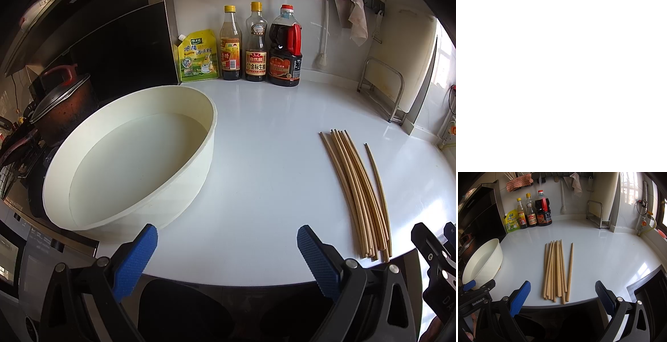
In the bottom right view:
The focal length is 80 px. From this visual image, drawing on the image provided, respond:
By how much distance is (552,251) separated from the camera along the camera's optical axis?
0.952 ft

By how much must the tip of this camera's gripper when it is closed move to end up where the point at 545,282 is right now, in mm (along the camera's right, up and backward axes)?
(-47, -20, -75)

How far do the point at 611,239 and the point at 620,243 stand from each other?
5.7 centimetres

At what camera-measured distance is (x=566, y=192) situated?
424mm

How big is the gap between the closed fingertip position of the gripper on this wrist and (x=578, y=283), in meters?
0.093

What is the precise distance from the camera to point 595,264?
0.819ft

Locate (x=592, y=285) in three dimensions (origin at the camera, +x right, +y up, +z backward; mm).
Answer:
(79, -65, -202)

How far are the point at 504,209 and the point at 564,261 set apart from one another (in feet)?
2.148

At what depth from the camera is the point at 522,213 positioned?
43.4 cm

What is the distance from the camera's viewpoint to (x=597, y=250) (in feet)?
0.980

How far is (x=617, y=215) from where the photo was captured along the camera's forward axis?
332 mm

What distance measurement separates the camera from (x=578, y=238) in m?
0.363

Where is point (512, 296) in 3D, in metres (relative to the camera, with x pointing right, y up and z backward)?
(-0.055, -0.039, -0.069)

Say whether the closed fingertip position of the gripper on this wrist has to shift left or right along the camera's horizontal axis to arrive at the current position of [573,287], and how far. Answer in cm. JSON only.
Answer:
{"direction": "right", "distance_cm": 2.6}

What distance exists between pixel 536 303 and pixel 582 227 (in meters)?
0.449

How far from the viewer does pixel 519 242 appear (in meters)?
0.383

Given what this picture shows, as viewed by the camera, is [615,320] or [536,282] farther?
[536,282]

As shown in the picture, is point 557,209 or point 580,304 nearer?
point 580,304

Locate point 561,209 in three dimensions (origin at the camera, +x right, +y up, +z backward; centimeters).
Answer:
(-1.4, 39.8, -52.2)

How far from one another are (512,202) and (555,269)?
61.9 cm

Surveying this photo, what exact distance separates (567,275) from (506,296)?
0.180 m

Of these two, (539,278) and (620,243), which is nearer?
(539,278)

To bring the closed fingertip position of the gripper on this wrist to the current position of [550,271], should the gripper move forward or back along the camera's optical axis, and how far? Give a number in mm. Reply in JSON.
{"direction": "forward", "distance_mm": 100}

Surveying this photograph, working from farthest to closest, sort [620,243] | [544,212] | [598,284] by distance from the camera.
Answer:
[544,212], [620,243], [598,284]

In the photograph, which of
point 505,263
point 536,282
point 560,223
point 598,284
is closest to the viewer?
point 598,284

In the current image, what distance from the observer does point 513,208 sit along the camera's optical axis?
17.15 inches

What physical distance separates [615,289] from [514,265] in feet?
1.161
